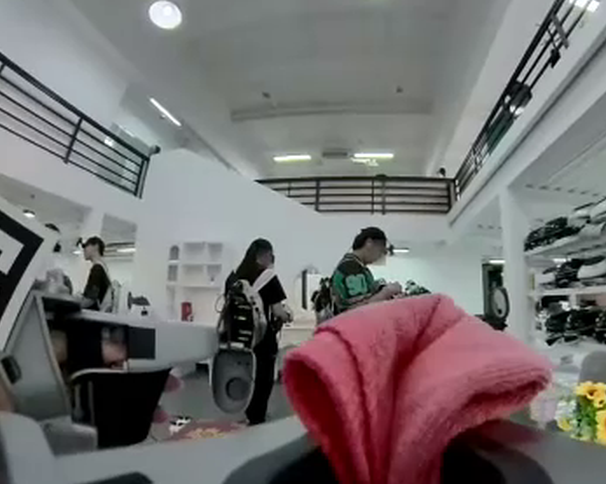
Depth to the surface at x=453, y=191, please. About 15.9 feet.
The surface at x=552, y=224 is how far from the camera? About 5.1 feet.
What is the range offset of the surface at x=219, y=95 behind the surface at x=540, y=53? About 16.1 feet.
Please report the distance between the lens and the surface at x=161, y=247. About 13.6 feet.
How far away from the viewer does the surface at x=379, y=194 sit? About 17.4 feet.
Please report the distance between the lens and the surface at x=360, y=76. About 17.6 feet.
